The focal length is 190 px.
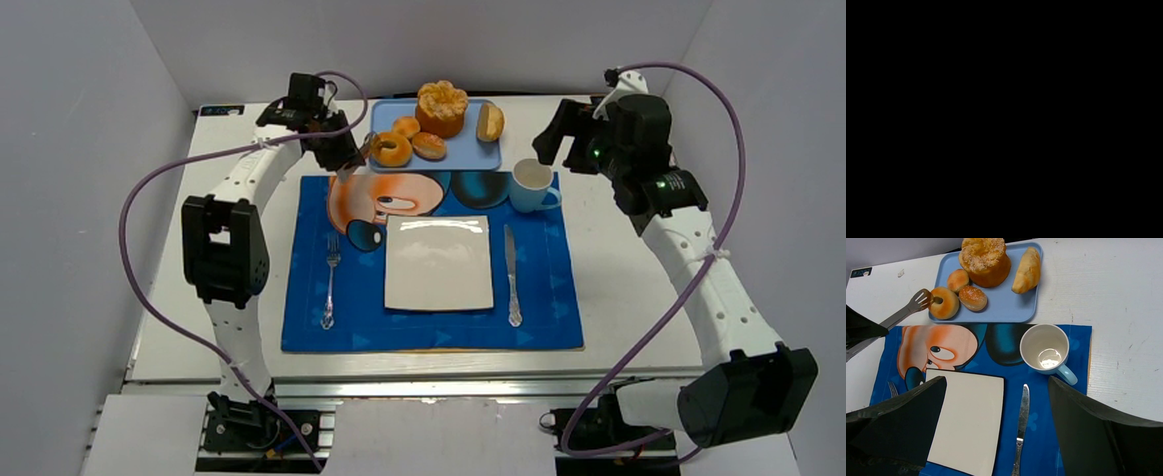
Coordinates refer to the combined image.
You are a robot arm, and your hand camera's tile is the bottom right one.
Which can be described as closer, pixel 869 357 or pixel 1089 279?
pixel 1089 279

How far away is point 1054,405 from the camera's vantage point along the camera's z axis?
13.2 centimetres

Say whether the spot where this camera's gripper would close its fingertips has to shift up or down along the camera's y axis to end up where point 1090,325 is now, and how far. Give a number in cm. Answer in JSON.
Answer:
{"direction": "up", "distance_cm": 9.1}

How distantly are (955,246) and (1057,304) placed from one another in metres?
0.388

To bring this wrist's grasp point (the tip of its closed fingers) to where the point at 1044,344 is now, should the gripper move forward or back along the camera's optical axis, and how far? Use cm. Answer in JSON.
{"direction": "forward", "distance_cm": 24.5}

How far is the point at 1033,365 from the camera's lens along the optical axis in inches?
14.16

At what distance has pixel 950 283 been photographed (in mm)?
515

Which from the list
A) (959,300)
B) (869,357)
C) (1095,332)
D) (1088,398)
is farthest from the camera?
(869,357)

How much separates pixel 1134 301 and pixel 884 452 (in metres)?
0.472

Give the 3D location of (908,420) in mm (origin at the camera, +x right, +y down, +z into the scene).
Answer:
(-47, 30, 94)

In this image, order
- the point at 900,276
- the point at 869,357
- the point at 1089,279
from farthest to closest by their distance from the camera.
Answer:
the point at 900,276
the point at 869,357
the point at 1089,279

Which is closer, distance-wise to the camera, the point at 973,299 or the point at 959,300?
the point at 973,299

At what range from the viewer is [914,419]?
0.100 meters

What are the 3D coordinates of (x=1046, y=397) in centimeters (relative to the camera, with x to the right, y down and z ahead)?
(8.7, 7.6, 40.0)

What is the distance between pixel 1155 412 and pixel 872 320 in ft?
2.628

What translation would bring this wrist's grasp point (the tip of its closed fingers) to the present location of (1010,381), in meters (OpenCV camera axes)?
(0.019, 0.032, 0.285)

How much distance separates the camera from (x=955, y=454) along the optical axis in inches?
16.81

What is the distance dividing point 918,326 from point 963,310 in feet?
0.488

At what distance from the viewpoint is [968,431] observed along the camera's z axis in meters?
0.430

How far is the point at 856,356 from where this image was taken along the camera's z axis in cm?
62.3

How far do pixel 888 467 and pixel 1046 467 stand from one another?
1.168 feet

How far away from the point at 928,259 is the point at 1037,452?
2.101ft

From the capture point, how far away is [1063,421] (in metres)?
0.111

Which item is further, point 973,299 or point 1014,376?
point 973,299

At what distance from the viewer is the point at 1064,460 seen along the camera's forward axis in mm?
111

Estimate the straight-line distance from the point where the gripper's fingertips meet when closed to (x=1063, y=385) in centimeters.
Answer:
5.2

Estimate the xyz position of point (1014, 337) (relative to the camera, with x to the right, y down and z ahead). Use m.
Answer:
(0.023, -0.053, 0.454)
